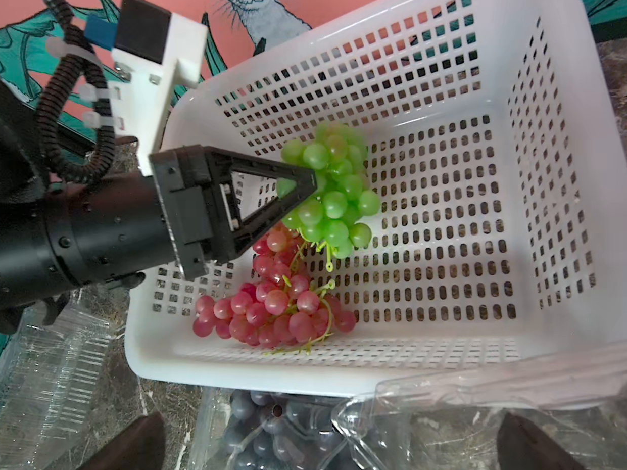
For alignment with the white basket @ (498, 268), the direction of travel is right.
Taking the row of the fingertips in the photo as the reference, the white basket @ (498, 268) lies above it.
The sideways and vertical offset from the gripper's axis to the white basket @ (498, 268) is 13 cm to the right and 5 cm down.
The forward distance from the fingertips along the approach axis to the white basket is 16 cm.
